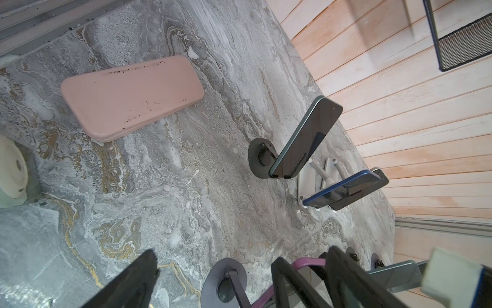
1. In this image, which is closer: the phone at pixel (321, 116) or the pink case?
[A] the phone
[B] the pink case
[B] the pink case
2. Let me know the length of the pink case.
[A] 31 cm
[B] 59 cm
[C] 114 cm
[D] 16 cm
[D] 16 cm
